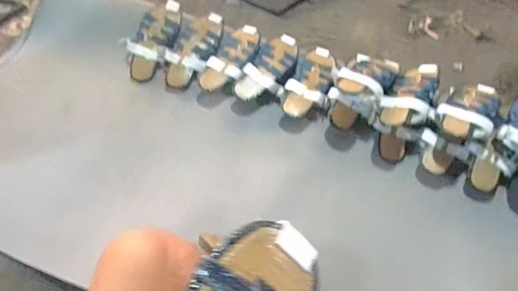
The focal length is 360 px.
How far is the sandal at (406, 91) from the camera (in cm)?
78.9
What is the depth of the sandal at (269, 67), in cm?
89.0
